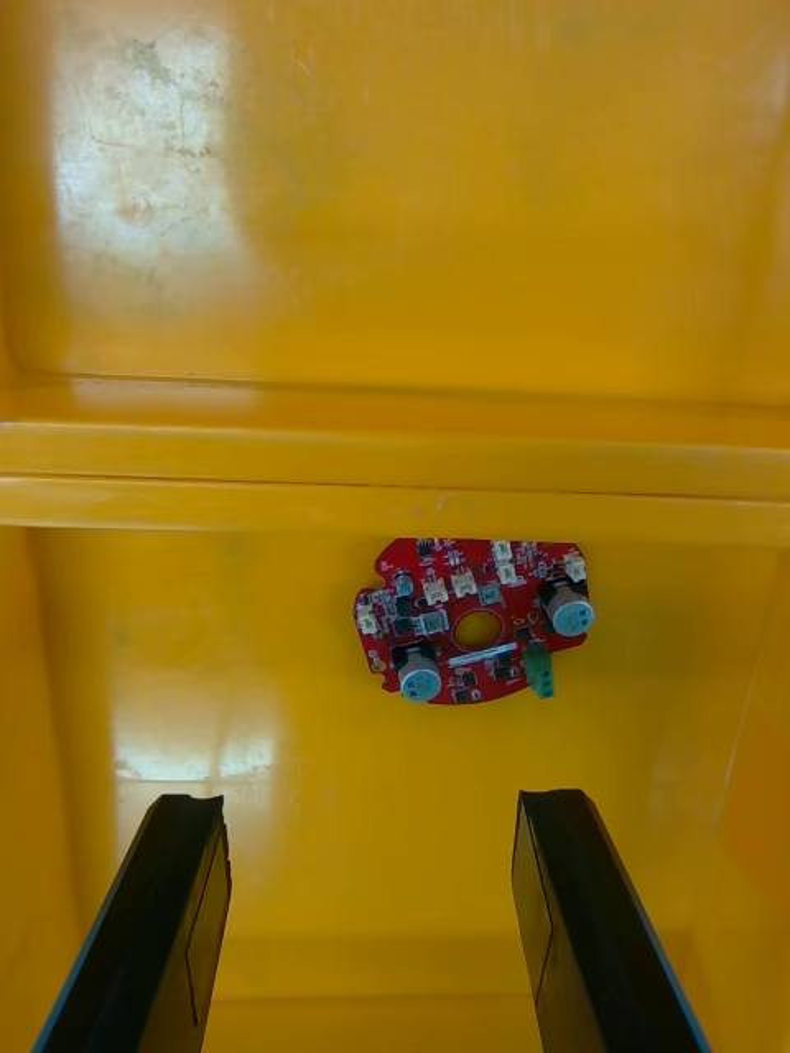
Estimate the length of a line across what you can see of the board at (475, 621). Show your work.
Physical size: about 8.9 cm
Endpoints: (356, 621), (593, 621)
Apparent size = 593 - 356 = 237 px
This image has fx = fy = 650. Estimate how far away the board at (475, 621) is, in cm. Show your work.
Depth = focal length * physical size / apparent size = 650 * 8.9 / 237 = 24.4 cm
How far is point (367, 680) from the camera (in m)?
0.27
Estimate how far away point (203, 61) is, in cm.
20.3
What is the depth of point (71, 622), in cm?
25.8
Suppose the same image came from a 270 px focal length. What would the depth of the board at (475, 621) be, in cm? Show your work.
Depth = focal length * physical size / apparent size = 270 * 8.9 / 237 = 10.1 cm
